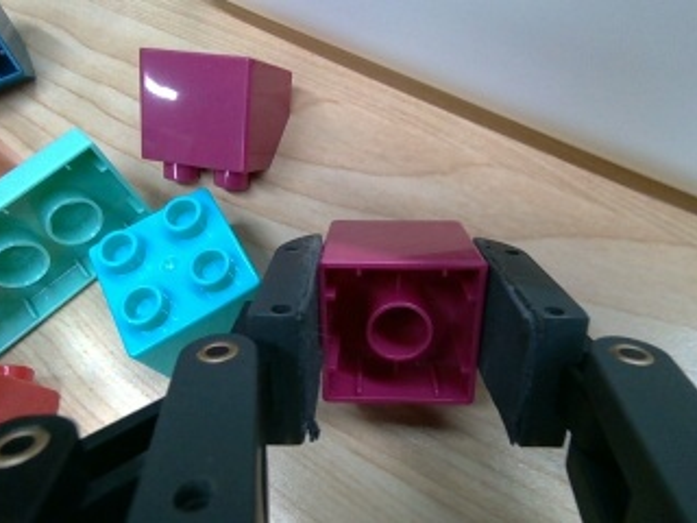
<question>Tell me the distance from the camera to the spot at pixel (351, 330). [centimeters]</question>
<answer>Estimated at 9.5cm.</answer>
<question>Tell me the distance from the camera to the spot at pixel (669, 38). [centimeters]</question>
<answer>Estimated at 8.6cm.</answer>
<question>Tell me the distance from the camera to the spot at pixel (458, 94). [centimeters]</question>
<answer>Estimated at 13.1cm.</answer>
